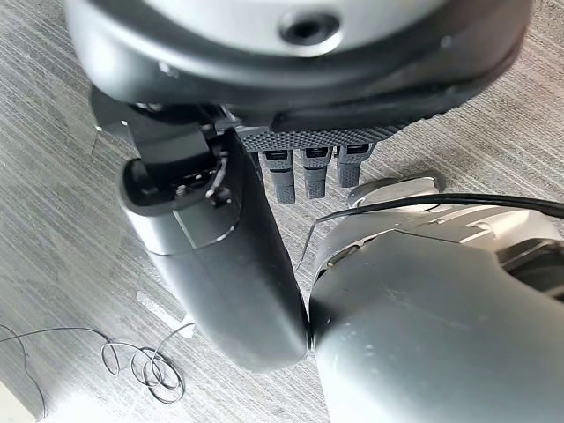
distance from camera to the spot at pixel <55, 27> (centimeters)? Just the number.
71.6
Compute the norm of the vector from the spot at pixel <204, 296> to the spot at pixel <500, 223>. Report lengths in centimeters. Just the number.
19.7
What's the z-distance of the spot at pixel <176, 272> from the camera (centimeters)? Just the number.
5.9
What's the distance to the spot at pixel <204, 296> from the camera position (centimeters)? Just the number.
6.5
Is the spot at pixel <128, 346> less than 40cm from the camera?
nope
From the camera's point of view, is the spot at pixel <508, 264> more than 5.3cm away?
yep
